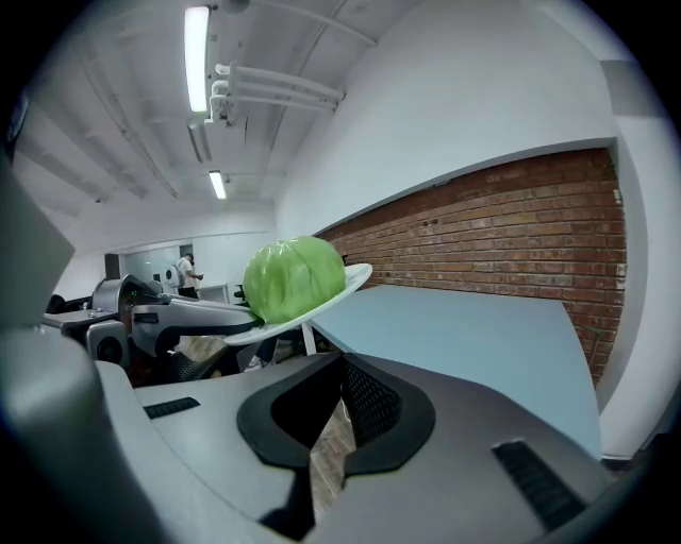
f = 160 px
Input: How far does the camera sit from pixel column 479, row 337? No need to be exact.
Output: 37cm
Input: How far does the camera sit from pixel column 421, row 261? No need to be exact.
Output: 103cm
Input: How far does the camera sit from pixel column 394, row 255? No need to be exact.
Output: 124cm
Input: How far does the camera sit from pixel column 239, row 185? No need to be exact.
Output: 316cm
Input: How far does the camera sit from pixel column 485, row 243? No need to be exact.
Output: 67cm
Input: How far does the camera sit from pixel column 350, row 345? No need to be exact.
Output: 46cm
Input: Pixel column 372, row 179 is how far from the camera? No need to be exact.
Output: 113cm
